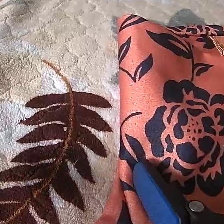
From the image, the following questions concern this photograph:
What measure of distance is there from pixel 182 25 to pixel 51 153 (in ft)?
0.61

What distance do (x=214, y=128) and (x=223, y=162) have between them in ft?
0.07

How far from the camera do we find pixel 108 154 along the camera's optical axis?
0.14 meters

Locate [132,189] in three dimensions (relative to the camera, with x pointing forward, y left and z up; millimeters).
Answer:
(116, -13, -43)

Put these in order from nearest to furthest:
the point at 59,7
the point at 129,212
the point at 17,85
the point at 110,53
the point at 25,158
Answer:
1. the point at 129,212
2. the point at 25,158
3. the point at 17,85
4. the point at 110,53
5. the point at 59,7

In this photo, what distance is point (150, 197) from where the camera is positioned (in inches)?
3.82

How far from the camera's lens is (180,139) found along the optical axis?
115 millimetres

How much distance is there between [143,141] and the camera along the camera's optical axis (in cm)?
12.2

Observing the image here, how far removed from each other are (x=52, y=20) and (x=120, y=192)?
0.579 feet

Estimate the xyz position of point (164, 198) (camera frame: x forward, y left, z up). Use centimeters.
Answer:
(8.8, -2.5, -3.7)

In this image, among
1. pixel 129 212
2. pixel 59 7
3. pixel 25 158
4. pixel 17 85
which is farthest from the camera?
pixel 59 7

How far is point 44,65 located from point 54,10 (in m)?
0.08

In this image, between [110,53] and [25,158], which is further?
[110,53]

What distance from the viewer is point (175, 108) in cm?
12.3

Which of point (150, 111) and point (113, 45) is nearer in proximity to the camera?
point (150, 111)

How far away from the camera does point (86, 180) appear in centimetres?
13.1

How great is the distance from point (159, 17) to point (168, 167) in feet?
0.56

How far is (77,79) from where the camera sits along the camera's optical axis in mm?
169

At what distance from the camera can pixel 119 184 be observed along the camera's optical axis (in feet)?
0.40

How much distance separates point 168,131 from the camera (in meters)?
0.12

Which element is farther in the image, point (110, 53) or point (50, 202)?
point (110, 53)

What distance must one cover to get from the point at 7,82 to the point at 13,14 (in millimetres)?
94

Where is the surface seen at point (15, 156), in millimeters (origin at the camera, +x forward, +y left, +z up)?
(129, 62, -30)
